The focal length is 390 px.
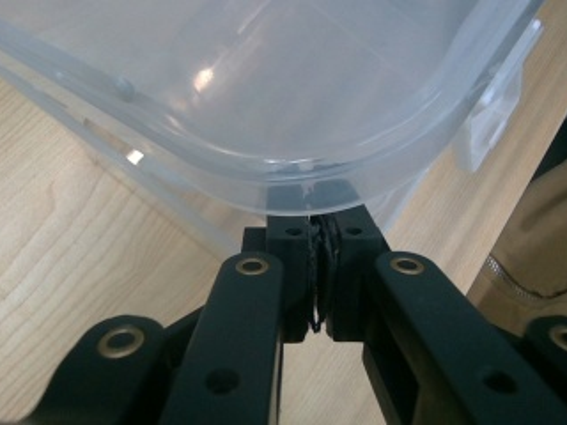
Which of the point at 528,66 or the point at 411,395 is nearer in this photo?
the point at 411,395

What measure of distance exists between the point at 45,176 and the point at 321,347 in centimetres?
20.4

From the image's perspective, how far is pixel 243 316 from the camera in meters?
0.063

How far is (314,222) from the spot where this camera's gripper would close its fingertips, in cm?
1.2

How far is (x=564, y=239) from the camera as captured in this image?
303mm

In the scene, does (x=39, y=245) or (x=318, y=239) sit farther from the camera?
(x=39, y=245)

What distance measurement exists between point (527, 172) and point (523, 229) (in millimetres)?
50

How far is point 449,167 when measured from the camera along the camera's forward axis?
0.927ft

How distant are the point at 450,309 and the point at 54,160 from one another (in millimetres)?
254

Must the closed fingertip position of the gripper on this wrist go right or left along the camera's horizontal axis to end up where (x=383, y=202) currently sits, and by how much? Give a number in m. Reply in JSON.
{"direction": "right", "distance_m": 0.066}

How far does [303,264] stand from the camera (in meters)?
0.085

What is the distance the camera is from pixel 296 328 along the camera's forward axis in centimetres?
8.2

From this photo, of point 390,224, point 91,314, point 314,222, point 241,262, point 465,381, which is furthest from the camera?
point 390,224

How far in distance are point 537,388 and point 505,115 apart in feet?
0.744

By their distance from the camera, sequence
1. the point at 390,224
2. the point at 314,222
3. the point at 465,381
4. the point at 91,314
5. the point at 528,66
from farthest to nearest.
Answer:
the point at 528,66, the point at 390,224, the point at 91,314, the point at 314,222, the point at 465,381

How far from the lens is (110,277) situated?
0.757 feet

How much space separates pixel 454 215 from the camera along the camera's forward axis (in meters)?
0.274

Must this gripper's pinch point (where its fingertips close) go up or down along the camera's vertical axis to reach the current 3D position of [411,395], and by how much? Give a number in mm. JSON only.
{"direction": "down", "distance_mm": 37}

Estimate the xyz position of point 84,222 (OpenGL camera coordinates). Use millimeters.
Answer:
(-123, -6, -236)

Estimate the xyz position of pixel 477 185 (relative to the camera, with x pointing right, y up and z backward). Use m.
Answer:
(0.142, 0.020, -0.282)

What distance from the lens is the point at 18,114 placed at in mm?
246

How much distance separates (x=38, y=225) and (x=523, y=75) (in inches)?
14.76

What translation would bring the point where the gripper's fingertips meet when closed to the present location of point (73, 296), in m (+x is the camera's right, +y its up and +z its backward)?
(-0.128, -0.054, -0.117)

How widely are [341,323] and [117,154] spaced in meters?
0.212

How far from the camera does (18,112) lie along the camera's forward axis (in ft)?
0.808

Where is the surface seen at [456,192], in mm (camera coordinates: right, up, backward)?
(125, 15, -279)

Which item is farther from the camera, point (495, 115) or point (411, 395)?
point (495, 115)
